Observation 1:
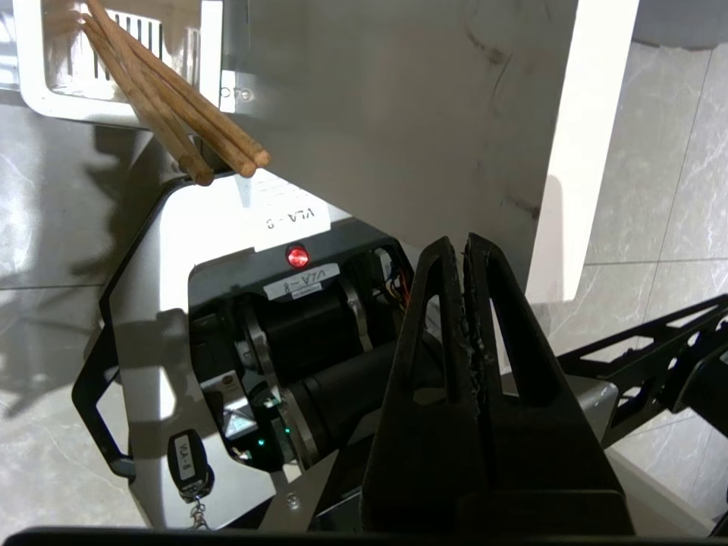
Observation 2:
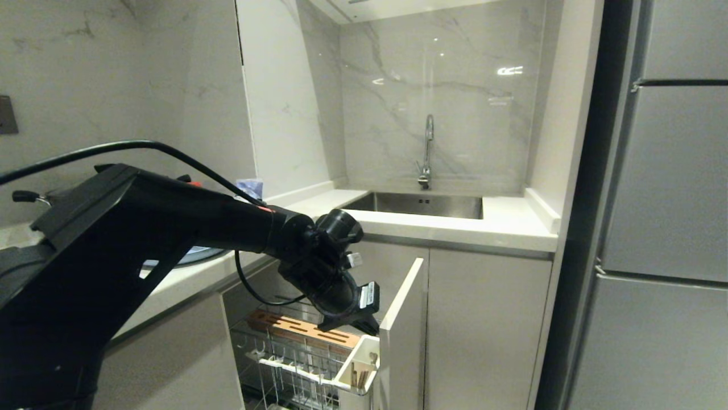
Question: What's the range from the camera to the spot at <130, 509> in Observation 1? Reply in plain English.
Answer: Estimated at 93 centimetres.

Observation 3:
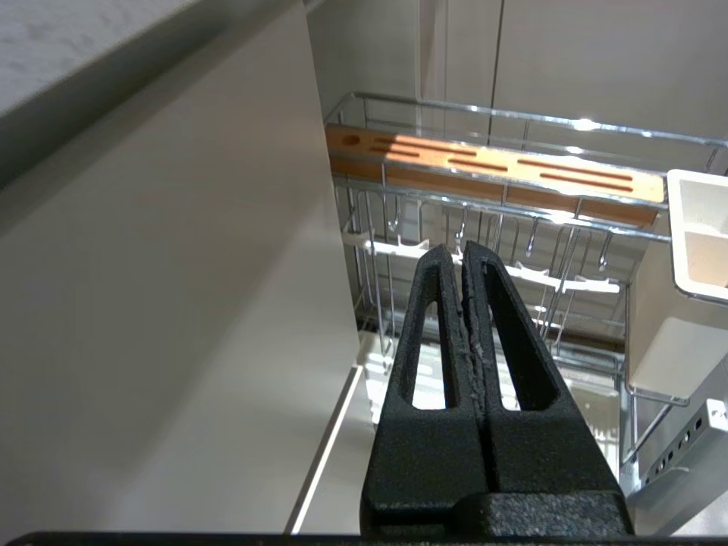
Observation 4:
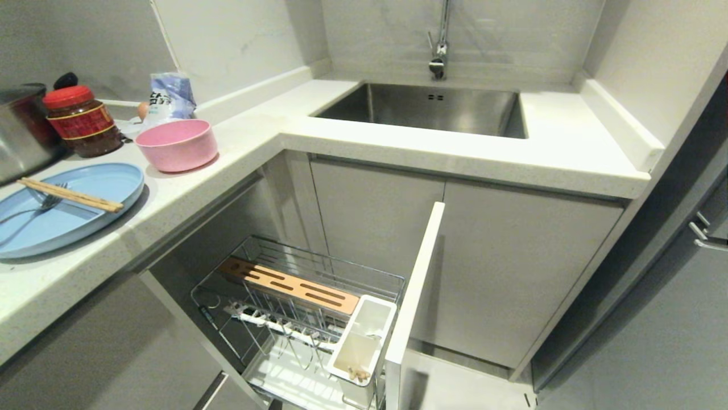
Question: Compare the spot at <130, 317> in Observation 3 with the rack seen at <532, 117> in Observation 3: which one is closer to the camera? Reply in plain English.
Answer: I'd say the spot at <130, 317> in Observation 3.

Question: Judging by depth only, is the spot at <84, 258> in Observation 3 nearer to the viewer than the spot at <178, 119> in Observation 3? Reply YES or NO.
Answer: YES

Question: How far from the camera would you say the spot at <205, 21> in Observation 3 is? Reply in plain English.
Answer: I'd say 21 centimetres.

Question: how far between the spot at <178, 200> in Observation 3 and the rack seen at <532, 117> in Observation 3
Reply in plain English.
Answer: Around 53 centimetres, point to point.

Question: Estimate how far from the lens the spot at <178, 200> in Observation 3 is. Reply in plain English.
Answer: Estimated at 20 centimetres.

